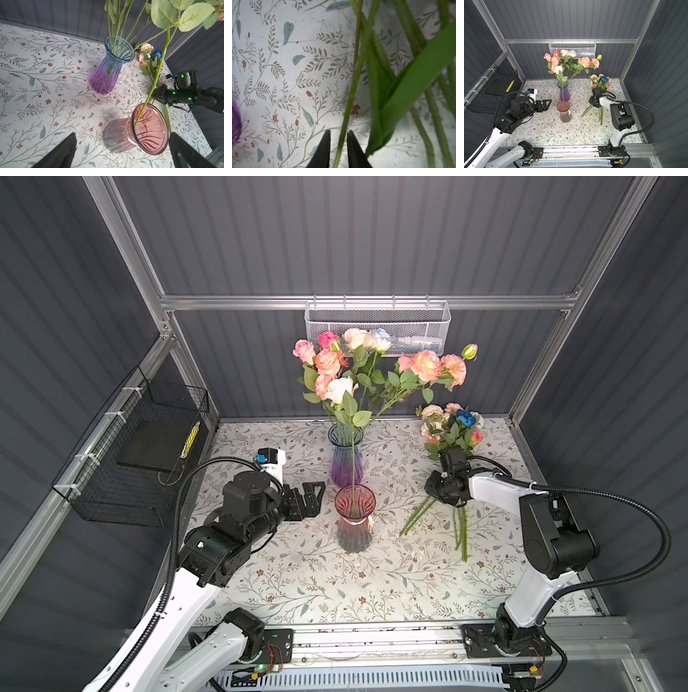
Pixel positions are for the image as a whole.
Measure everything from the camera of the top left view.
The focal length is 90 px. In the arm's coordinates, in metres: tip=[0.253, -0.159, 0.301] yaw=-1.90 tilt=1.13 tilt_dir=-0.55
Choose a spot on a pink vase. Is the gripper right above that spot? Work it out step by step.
Pink vase: pixel (148, 131)
Spot straight below the gripper: (84, 151)
Error right in the image ≈ 0.133 m
Error up in the image ≈ 0.036 m
Image right, in the arm's axes = (cos(yaw), sin(yaw)) = (cos(-1.90), sin(-1.90)) = (-0.323, -0.946)
Image up, in the arm's axes = (-sin(yaw), cos(yaw)) = (0.946, -0.323)
Move = error right × image right + error up × image up = 0.133 × (-0.323, -0.946) + 0.036 × (0.946, -0.323) = (-0.009, -0.137) m
Goal = tip + move = (0.253, -0.159) + (-0.009, -0.137) = (0.244, -0.296) m
Distance to move = √((-0.009)² + (-0.137)²) = 0.137 m
Lined up (within 0.02 m)? 0.137 ≥ 0.02, so no
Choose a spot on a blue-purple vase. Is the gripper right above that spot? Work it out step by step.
Blue-purple vase: pixel (109, 73)
Spot straight below the gripper: (84, 151)
Error right in the image ≈ 0.018 m
Error up in the image ≈ 0.206 m
Image right, in the arm's axes = (cos(yaw), sin(yaw)) = (cos(-1.90), sin(-1.90)) = (-0.323, -0.946)
Image up, in the arm's axes = (-sin(yaw), cos(yaw)) = (0.946, -0.323)
Move = error right × image right + error up × image up = 0.018 × (-0.323, -0.946) + 0.206 × (0.946, -0.323) = (0.189, -0.084) m
Goal = tip + move = (0.253, -0.159) + (0.189, -0.084) = (0.442, -0.243) m
Distance to move = √(0.189² + (-0.084)²) = 0.207 m
Lined up (within 0.02 m)? 0.207 ≥ 0.02, so no
